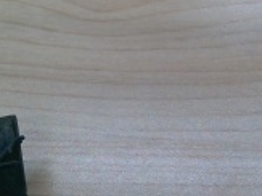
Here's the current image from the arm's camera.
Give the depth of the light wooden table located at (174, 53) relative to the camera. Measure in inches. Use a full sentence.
Looking through the camera, the light wooden table located at (174, 53) is about 4.7 in away.
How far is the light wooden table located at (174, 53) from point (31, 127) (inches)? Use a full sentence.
The 3D distance between the light wooden table located at (174, 53) and point (31, 127) comes to 2.0 in.
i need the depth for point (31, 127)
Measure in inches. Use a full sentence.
The camera depth at point (31, 127) is 4.3 in.
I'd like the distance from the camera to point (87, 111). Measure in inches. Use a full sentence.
Point (87, 111) has a depth from the camera of 4.3 in.
